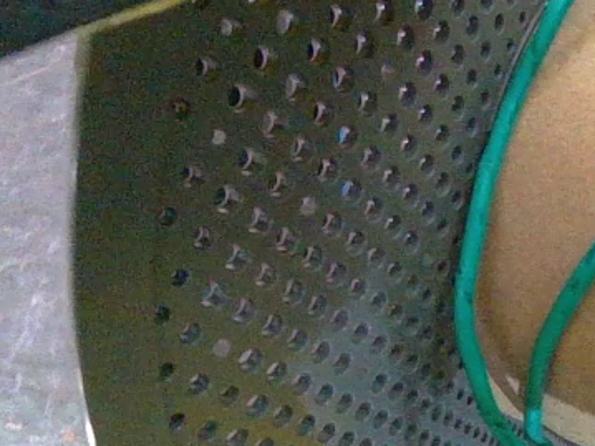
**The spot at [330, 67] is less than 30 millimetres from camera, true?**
No.

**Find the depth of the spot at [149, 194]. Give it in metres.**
0.063 metres.

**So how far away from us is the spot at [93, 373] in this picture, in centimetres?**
6.3 centimetres.

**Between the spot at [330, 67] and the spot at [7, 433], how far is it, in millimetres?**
421 millimetres.

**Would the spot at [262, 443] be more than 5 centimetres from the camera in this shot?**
Yes.

